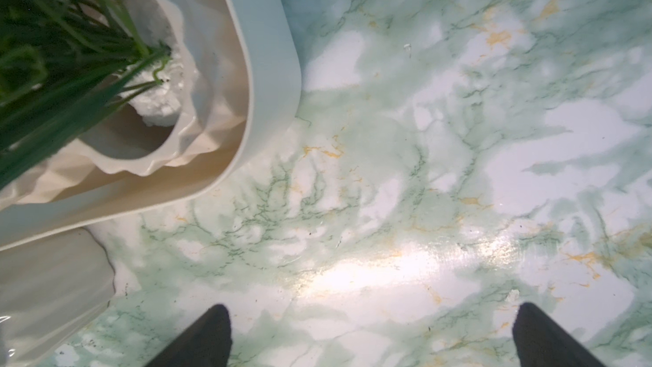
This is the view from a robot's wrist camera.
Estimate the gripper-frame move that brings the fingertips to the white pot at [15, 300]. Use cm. left: 22.8 cm / down: 7.7 cm / forward: 6.7 cm
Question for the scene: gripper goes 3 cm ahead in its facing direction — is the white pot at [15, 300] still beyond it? yes
